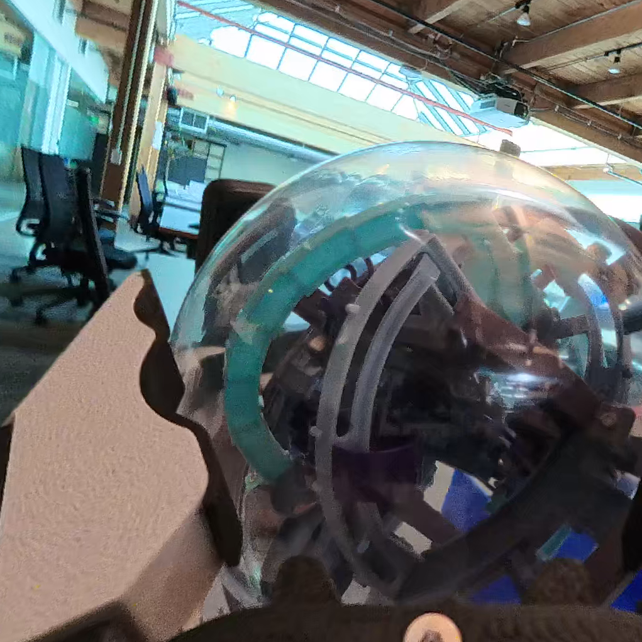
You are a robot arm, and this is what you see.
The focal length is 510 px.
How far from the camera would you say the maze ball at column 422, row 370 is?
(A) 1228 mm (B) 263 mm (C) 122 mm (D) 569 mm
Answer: C
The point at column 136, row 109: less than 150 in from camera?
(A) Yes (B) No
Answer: B
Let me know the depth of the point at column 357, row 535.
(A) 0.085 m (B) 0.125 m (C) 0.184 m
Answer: B
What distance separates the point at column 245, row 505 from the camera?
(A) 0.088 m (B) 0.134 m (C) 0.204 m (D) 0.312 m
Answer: B
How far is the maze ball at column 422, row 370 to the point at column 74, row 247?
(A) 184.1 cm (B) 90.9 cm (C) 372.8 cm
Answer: C
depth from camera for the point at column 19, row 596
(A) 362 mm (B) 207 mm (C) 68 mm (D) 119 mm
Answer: C
